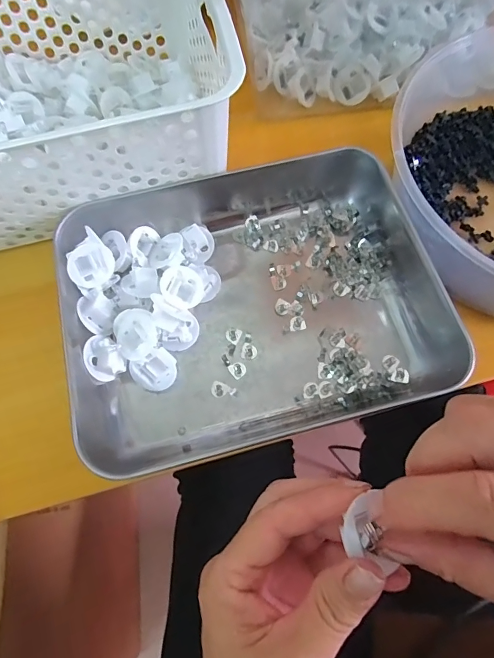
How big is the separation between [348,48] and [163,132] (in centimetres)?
23.3

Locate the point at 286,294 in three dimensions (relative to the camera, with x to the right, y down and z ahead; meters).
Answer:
(0.031, -0.027, 0.318)

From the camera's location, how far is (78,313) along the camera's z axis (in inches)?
11.17

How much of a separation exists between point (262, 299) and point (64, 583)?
0.36 metres

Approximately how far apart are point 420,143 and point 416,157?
0.051 ft

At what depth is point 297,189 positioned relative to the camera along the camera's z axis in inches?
13.76

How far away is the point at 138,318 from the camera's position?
0.28m

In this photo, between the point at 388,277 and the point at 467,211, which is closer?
the point at 388,277

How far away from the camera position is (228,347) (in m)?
0.30

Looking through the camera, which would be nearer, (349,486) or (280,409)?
(349,486)

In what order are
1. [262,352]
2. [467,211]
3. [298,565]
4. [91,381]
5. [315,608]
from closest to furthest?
[315,608] → [298,565] → [91,381] → [262,352] → [467,211]

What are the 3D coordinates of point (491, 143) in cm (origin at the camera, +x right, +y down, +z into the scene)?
(21.5, -16.4, 35.6)

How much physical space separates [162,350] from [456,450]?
197mm

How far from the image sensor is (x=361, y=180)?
0.32 m

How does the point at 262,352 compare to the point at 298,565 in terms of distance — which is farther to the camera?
the point at 262,352

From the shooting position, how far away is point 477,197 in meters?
0.35

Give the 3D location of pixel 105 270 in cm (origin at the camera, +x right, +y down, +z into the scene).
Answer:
(-10.3, -4.3, 29.7)

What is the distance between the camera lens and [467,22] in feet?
1.20

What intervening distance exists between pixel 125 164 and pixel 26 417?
202mm

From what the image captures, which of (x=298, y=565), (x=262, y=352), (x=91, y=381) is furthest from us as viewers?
(x=262, y=352)

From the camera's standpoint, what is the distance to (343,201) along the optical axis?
1.115ft

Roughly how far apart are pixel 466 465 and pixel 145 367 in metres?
0.21

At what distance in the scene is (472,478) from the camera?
5.10 inches
